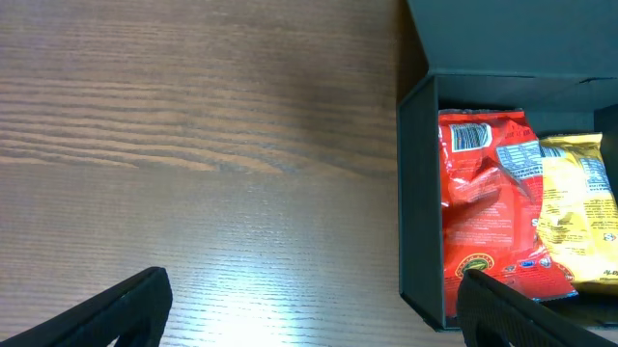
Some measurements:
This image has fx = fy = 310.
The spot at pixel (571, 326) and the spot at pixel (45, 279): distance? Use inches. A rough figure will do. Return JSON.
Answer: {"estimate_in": 14}
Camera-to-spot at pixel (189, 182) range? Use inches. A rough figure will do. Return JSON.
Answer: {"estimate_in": 11}
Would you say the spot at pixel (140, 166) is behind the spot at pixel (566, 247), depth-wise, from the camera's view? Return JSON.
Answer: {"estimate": true}
